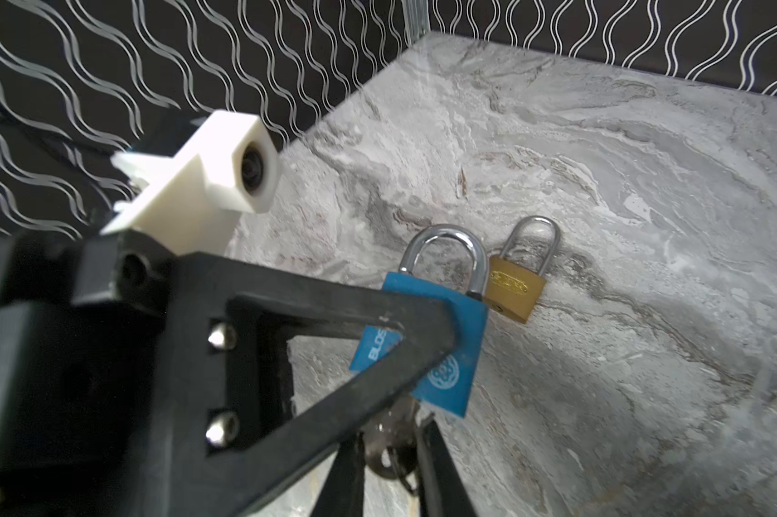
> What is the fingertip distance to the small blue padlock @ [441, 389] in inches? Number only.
1
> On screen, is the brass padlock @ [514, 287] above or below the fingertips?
above
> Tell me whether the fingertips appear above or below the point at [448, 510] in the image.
above
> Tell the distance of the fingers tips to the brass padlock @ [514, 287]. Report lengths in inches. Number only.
9
